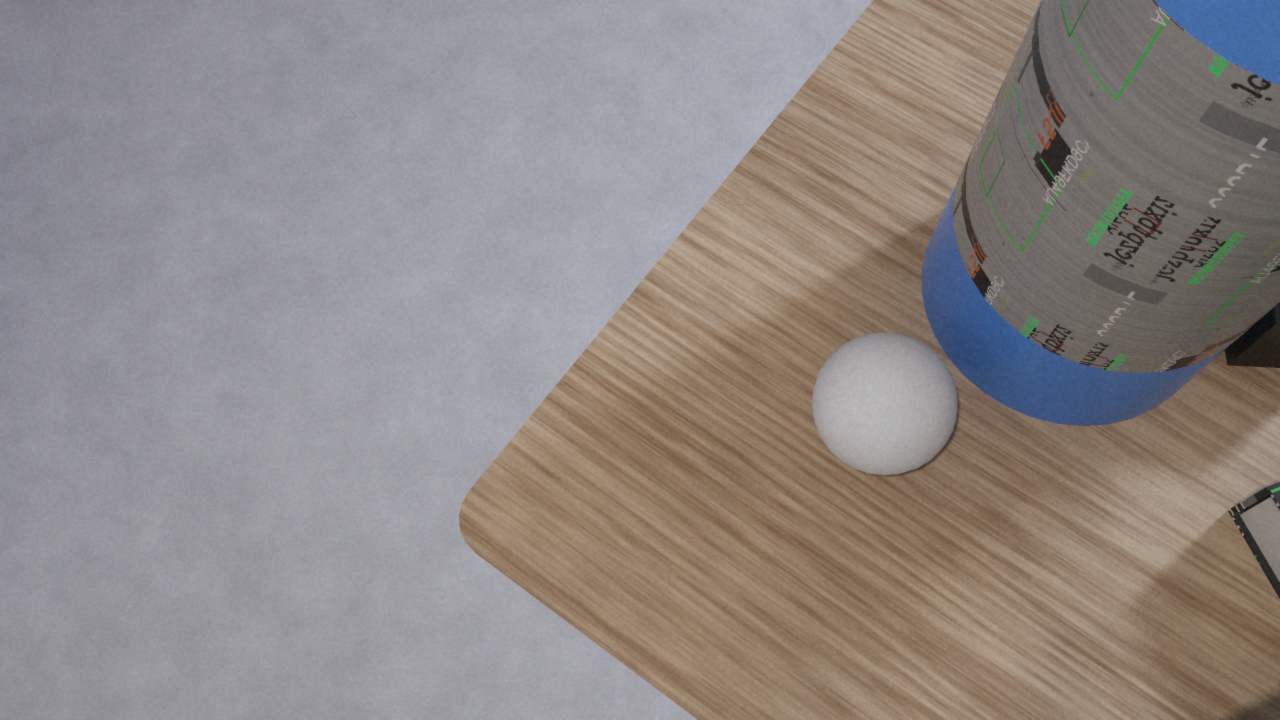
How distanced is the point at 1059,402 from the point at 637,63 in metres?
1.220

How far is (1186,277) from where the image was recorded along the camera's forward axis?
0.256 meters

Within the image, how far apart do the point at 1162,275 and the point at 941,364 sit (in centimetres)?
6.7

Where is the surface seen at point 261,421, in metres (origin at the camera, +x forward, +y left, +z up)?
(1.276, 0.421, -0.068)

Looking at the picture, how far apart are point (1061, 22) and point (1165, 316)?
0.078 meters

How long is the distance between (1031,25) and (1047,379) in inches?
3.98

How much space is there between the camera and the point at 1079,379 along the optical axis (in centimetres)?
31.1

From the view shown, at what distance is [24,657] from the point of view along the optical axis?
117.2cm

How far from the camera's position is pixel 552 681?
1.163 meters

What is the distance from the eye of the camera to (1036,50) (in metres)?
0.254

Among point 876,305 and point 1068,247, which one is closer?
point 1068,247

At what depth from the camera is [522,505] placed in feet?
1.080

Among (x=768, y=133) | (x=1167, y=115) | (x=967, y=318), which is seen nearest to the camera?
(x=1167, y=115)

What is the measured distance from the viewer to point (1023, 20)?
0.400 meters

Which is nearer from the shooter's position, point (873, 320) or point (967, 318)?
point (967, 318)

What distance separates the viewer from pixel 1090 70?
0.231 m

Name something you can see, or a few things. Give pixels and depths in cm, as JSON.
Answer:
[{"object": "ball", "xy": [884, 403], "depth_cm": 30.1}]

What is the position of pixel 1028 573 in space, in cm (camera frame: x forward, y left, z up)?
(32.1, -10.9, -6.0)
